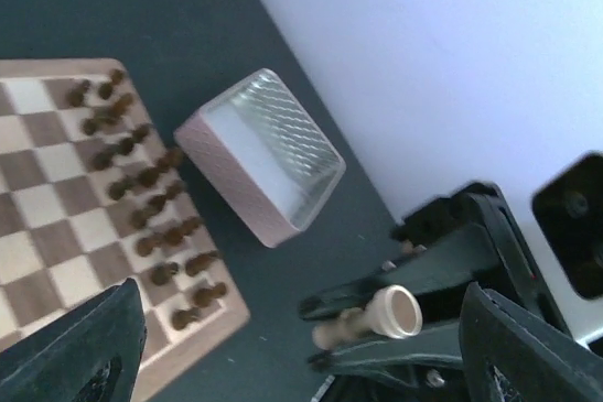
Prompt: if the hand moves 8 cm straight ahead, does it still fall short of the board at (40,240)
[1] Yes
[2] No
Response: 1

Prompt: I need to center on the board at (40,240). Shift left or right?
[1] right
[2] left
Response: 2

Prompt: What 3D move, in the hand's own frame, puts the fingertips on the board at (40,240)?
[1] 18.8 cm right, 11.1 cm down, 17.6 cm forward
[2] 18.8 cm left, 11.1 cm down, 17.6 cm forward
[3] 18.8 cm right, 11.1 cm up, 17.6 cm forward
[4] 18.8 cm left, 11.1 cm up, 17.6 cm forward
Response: 2

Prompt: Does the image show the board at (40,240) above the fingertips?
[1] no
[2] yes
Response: 2

